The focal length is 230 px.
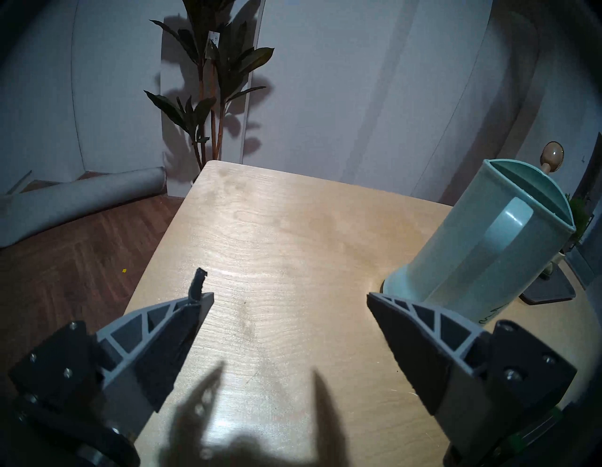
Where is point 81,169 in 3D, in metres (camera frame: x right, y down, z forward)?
(-1.609, -0.468, 1.450)

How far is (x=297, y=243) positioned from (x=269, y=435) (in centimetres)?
20.7

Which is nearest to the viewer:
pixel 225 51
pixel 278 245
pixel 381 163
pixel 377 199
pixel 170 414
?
pixel 170 414

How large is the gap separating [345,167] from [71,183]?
1.75 m

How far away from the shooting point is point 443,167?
64.18 inches

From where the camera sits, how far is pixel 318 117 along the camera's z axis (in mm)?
1369

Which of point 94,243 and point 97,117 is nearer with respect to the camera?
point 94,243

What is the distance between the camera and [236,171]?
1.262ft

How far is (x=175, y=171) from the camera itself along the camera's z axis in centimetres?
142.3

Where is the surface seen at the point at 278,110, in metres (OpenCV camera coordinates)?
(-0.106, -0.725, 1.331)

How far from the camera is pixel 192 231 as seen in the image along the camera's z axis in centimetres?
27.4

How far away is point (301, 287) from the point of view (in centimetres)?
25.9

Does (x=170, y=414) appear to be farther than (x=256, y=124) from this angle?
No

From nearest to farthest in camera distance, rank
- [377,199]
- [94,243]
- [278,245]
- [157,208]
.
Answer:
[278,245], [377,199], [94,243], [157,208]

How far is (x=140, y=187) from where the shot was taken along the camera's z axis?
132.7 centimetres

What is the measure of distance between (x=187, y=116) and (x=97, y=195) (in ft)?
2.35

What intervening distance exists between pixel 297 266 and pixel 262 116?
1.32m

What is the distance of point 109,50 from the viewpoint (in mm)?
1050

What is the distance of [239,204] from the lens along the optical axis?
1.083 ft

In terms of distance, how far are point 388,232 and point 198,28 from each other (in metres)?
1.17

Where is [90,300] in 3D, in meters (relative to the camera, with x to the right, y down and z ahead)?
(-0.895, 0.302, 0.854)

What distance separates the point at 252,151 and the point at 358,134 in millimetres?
706

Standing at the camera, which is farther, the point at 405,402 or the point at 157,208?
the point at 157,208
